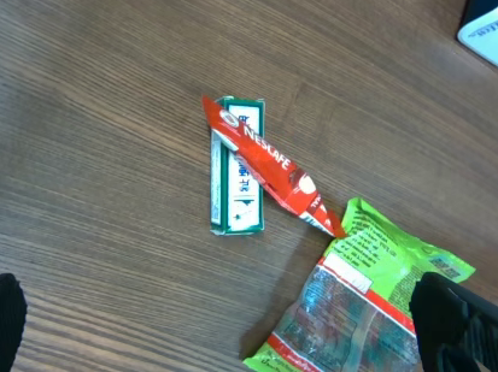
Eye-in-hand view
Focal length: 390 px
<question>From the wrist cam's point of view, where is the green packet at (x=344, y=331) relative to the gripper's aim, horizontally and vertically?</question>
<answer>right: 100 mm / down: 193 mm</answer>
<question>How big is the sideways gap from the hand to the red coffee stick sachet, and which way?</question>
<answer>right: 45 mm</answer>
<question>How much reach is still needed along the approach axis to get level with the red coffee stick sachet?</question>
<answer>177 mm</answer>
